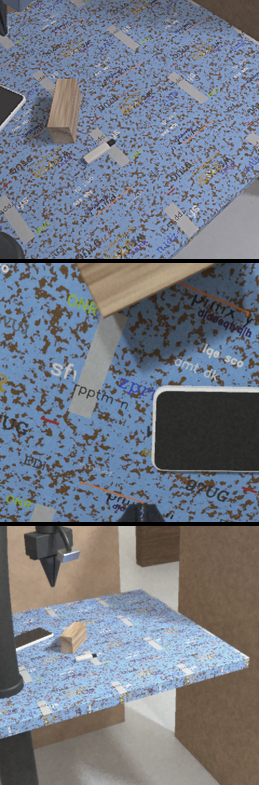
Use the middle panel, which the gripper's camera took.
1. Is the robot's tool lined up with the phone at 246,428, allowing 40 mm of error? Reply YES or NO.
NO
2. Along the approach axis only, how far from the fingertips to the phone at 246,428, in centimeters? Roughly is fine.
13 cm
